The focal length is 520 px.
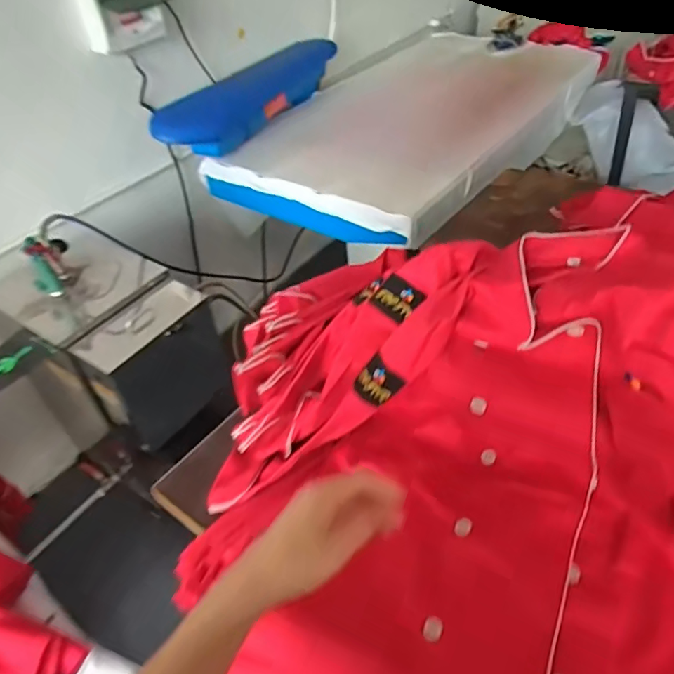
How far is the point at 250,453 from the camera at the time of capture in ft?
2.443

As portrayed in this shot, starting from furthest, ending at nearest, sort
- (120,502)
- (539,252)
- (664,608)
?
1. (120,502)
2. (539,252)
3. (664,608)

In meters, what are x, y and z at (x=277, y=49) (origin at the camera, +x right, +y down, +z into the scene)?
(-0.210, -1.018, 1.856)

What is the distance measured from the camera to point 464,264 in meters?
0.646

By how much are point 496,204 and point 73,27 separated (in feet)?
3.760

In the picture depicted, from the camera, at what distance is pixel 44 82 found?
1331 millimetres

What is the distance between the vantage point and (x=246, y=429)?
2.481 ft

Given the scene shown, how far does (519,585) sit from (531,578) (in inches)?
0.62

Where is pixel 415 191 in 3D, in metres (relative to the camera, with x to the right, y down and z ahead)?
(0.260, -0.484, 1.742)

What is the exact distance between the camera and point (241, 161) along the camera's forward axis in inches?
62.68

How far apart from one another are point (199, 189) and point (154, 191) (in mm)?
158

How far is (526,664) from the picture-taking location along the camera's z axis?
492 mm

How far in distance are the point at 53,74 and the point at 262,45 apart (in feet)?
2.446

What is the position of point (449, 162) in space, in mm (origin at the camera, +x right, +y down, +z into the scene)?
(385, -596, 1791)

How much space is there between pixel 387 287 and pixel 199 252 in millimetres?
1420

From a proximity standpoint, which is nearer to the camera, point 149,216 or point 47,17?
point 47,17

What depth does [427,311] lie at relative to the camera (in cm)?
60.6

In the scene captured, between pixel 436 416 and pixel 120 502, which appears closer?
pixel 436 416

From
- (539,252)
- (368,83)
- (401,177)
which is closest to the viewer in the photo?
(539,252)

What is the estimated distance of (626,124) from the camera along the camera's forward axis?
2.022m

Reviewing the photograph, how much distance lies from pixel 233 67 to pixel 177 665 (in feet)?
6.013

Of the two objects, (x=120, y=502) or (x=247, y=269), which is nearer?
(x=120, y=502)

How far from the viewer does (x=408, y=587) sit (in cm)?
54.6
